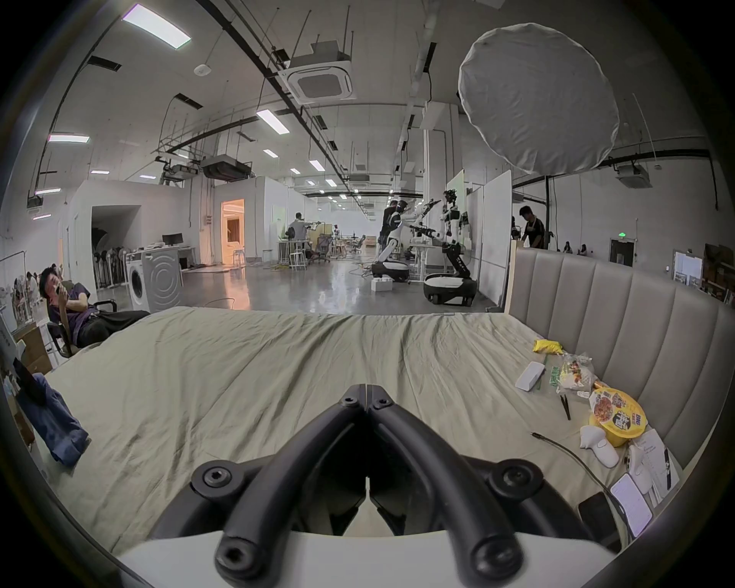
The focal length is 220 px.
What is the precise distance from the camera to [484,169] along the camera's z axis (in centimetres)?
586.2

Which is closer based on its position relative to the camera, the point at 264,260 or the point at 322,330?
the point at 322,330

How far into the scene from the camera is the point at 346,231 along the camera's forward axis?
6.89 meters

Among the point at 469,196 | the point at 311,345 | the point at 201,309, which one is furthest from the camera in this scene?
the point at 469,196

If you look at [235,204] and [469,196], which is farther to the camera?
[235,204]

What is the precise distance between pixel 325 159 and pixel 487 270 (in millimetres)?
6569

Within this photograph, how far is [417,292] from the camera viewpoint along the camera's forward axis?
3.40 m

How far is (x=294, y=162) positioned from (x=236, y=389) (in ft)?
26.69

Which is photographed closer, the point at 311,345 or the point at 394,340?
the point at 311,345

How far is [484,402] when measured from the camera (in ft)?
1.39

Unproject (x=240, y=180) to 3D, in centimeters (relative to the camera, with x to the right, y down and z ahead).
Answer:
(-430.4, -388.0, 592.1)

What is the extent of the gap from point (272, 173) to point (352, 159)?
9.704 feet

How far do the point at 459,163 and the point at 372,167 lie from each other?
3.26 m

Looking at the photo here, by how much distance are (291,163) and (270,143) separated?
3.544 ft

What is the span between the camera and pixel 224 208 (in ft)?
20.22

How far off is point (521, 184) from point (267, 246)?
989.0cm

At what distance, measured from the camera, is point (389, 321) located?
36.58 inches

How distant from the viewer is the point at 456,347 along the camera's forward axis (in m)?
0.69

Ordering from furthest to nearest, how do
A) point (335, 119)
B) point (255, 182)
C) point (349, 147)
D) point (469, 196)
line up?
point (349, 147)
point (255, 182)
point (335, 119)
point (469, 196)

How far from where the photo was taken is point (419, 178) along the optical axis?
6645 millimetres

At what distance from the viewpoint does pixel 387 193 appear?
684.0cm

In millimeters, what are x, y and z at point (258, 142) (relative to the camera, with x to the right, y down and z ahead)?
(-3611, -5021, 5462)

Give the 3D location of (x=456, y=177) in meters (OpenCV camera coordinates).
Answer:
(1.654, -2.178, 3.465)
